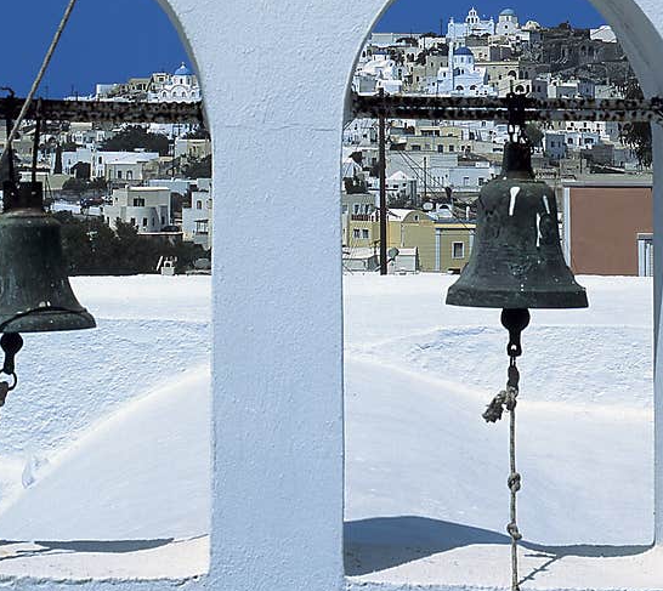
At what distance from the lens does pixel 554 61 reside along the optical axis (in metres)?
78.3

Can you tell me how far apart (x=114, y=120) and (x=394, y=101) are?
0.70 meters

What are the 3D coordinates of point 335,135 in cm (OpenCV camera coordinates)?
(1, -36, 285)

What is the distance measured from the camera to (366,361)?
7932 mm

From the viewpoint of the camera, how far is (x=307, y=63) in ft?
9.32

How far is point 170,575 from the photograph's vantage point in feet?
9.41

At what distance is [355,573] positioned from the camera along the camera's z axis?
2.93 m

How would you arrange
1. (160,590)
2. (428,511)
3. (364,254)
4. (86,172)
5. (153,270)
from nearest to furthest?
(160,590), (428,511), (153,270), (364,254), (86,172)

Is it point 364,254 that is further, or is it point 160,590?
point 364,254

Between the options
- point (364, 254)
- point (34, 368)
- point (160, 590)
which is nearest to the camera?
point (160, 590)

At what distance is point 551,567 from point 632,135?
13.3 meters

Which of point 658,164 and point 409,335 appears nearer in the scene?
point 658,164

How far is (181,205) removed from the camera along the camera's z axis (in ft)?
90.8

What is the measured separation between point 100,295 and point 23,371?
3.72 ft

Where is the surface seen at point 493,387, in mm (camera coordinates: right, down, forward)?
(1039, 592, 8084)

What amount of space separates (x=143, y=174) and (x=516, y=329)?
103ft

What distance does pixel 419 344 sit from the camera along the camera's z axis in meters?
8.15

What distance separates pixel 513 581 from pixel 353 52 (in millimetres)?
1256

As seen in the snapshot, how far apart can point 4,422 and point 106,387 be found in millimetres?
675

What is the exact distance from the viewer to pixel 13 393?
7902mm

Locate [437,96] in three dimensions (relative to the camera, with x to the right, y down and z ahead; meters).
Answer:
(0.26, -0.50, 3.14)

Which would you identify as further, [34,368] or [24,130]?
[34,368]

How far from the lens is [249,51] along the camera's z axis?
2839 millimetres
